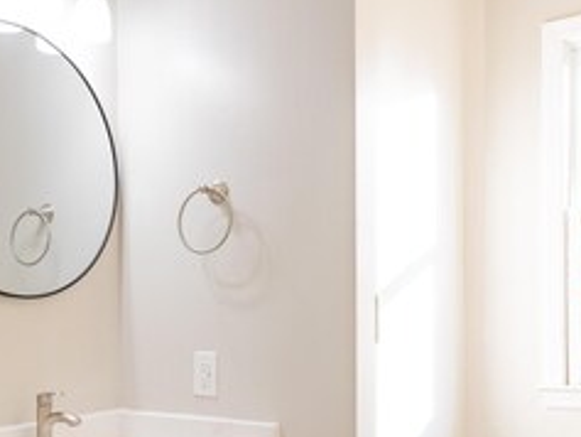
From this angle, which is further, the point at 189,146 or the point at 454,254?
the point at 454,254

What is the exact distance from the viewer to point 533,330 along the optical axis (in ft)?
9.36

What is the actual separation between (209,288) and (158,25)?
856 mm

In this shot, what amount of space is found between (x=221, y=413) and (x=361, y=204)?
729 mm

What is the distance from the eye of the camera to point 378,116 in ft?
7.36

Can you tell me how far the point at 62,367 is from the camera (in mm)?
2153

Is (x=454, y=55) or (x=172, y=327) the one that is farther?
(x=454, y=55)

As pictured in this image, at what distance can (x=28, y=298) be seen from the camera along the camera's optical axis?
80.9 inches

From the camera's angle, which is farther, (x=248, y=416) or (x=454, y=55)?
(x=454, y=55)

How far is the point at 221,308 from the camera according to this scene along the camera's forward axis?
220cm

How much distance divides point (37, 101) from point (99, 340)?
74cm

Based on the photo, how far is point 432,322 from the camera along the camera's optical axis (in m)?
2.62

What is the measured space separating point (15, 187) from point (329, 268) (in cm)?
90

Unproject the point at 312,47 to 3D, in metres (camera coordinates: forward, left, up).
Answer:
(2.16, -0.05, 0.46)

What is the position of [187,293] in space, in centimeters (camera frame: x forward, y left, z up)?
(226, 32, -23)

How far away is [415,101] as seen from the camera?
255cm

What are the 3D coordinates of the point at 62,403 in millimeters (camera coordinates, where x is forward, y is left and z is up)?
(2129, 685, -554)

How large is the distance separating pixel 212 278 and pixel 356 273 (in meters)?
0.46

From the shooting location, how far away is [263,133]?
7.24ft

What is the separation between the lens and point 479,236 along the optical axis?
301cm

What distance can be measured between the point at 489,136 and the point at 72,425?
6.31ft
